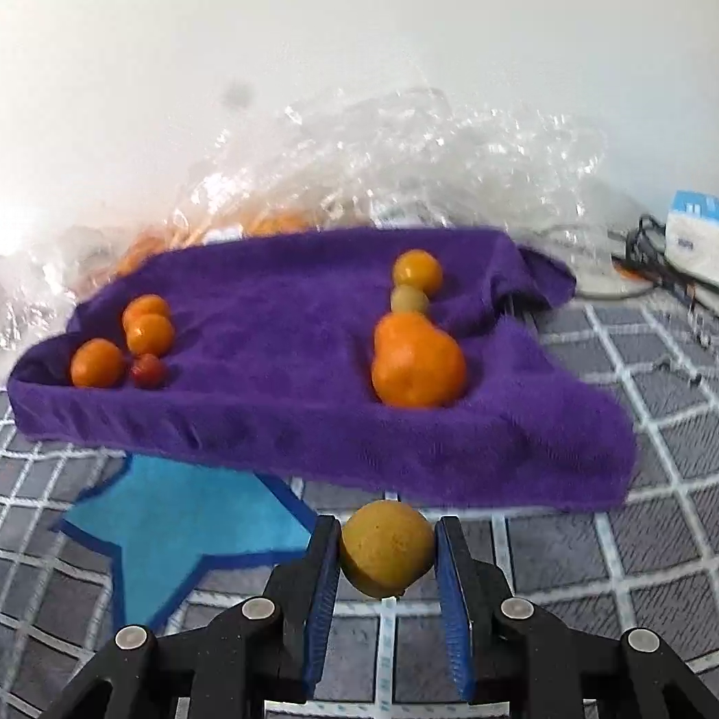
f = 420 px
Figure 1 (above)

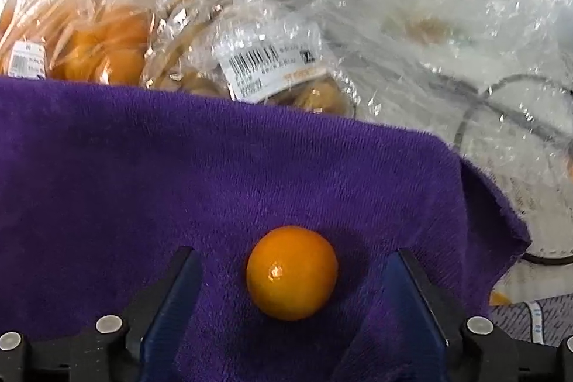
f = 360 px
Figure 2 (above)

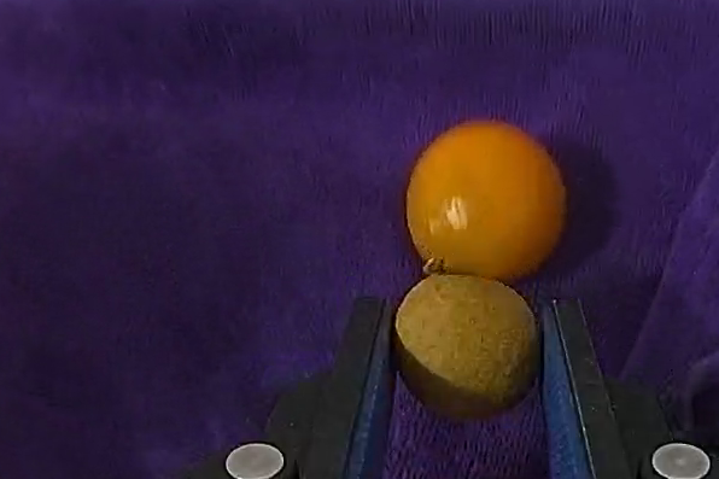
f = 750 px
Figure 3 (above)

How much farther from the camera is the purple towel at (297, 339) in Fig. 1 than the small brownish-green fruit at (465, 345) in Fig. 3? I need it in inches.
5.9 inches.
